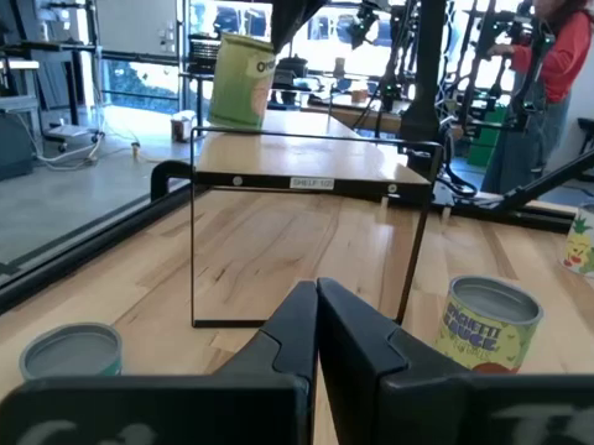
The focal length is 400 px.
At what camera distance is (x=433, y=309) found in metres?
0.433

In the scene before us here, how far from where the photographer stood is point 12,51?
332.2cm

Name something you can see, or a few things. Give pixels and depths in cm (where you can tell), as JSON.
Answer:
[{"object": "green can", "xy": [243, 80], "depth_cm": 43.1}, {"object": "person", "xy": [552, 62]}]

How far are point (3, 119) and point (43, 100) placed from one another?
772mm

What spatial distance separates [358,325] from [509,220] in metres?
0.709

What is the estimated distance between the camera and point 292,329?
0.244 feet

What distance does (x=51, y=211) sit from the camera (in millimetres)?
2614

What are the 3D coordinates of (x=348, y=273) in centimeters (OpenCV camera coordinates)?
(6.1, 6.2, 48.5)

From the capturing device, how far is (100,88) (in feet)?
13.695

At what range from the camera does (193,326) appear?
362 millimetres

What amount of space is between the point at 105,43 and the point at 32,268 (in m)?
4.516

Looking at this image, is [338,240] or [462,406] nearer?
[462,406]

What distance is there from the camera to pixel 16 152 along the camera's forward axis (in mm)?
3093

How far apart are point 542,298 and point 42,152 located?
13.057 feet

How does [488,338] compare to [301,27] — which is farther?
[301,27]

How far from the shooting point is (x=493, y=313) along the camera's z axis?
300 millimetres

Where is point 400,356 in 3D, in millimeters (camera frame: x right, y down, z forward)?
(16, 21, 65)

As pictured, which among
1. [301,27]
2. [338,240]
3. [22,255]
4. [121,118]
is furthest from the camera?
[121,118]
